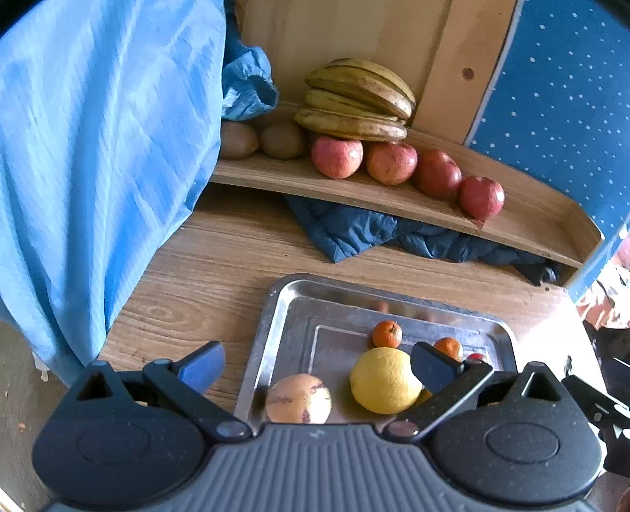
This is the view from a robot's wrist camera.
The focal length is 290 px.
Q1. Would the point at column 83, row 211 be more than 8.5 centimetres from the camera in this shot?
A1. Yes

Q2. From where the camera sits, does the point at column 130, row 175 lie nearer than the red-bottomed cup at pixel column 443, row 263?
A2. No red-bottomed cup in view

Q3. Find a pale round fruit and give the pixel.
A3. column 298, row 397

Q4. If I drew a straight line from the point at column 460, row 326 to the yellow lemon at pixel column 384, row 381, how long would it be? Round it. Say it as you would aloud.
A4. Sixteen centimetres

Q5. Can you tell how far the light blue cloth at pixel column 98, row 156 is from the camera? Round it. Say it as you would aloud.
A5. Sixteen centimetres

Q6. Report the depth value at the point at column 385, row 146. Round it. Say it as you would aloud.
A6. Thirty-three centimetres

Q7. Where along the depth axis is the steel tray at pixel column 275, row 311, counting from the camera? Round it. Say it as you would aloud.
A7. Twenty-seven centimetres

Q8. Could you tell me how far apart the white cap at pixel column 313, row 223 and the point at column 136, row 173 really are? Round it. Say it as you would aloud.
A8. No white cap visible

